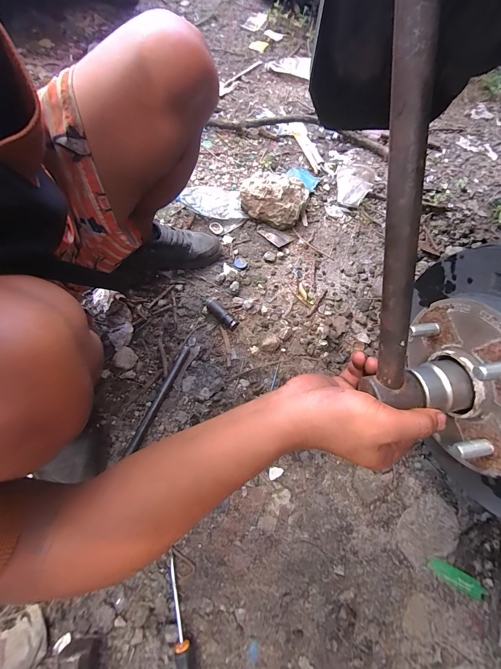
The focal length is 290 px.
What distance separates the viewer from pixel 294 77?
1.032m

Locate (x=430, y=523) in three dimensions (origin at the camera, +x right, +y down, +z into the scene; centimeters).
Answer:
(27.8, 28.5, 48.1)

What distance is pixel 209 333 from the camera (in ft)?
2.069

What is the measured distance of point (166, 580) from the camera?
1.495 ft

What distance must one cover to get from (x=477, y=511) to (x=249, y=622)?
0.385 meters

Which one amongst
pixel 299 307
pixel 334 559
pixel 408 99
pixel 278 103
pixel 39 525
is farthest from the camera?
pixel 278 103

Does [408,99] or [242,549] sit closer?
[408,99]

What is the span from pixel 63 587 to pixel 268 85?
4.669 feet

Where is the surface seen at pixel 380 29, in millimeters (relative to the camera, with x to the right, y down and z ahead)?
(137, -323, 274)

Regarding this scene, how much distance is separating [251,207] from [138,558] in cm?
69.6

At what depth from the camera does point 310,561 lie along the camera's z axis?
47.0cm

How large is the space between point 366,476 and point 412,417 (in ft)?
1.111

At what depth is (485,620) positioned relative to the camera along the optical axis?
1.455 feet

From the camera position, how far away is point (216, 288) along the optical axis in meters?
0.671

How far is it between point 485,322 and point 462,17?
30.3 centimetres

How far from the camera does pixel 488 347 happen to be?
22.4 cm

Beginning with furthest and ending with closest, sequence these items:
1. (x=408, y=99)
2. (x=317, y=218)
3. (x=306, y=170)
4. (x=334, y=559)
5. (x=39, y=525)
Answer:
1. (x=306, y=170)
2. (x=317, y=218)
3. (x=334, y=559)
4. (x=39, y=525)
5. (x=408, y=99)

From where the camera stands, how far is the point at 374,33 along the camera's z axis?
0.914ft

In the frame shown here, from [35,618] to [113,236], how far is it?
21.43 inches

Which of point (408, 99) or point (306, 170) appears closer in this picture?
point (408, 99)

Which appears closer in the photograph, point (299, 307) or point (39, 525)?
point (39, 525)

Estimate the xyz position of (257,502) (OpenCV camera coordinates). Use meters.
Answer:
(0.011, 0.263, 0.495)

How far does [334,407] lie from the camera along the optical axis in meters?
0.225
